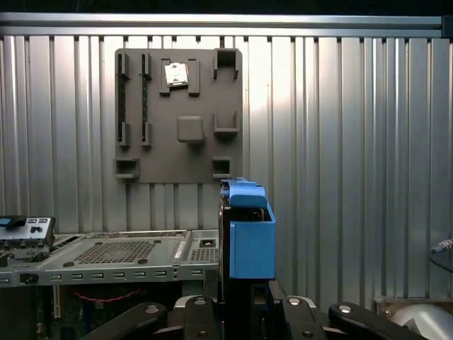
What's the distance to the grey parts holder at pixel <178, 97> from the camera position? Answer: The camera is 45.6 cm from the grey parts holder at pixel <178, 97>.
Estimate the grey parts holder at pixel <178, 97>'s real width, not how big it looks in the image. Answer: It's about 19.6 cm across.
